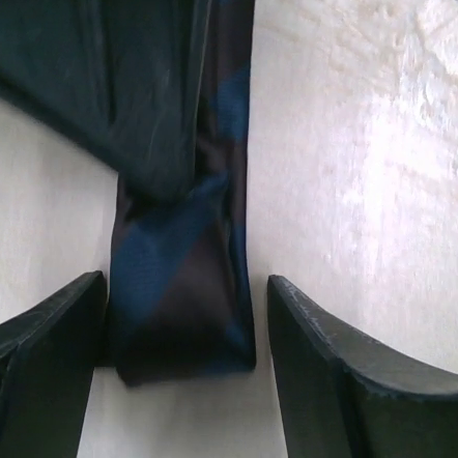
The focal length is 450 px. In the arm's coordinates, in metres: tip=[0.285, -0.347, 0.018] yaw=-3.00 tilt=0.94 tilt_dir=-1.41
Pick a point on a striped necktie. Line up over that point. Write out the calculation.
Striped necktie: pixel (180, 336)
Where the gripper would land: (184, 284)
Gap right in the image ≈ 0.000 m
Gap up in the image ≈ -0.014 m
Image right, in the arm's axes = (cos(yaw), sin(yaw)) = (cos(-3.00), sin(-3.00)) = (-0.990, -0.141)
Image up, in the arm's axes = (-sin(yaw), cos(yaw)) = (0.141, -0.990)
Move = gap right * image right + gap up * image up = 0.000 * (-0.990, -0.141) + (-0.014) * (0.141, -0.990) = (-0.002, 0.014) m
New position = tip + move = (0.285, -0.347) + (-0.002, 0.014) = (0.283, -0.333) m
Length of the move = sqrt((-0.002)^2 + 0.014^2) = 0.014 m
Lined up before the move (within 0.02 m)? 0.014 < 0.02, so yes
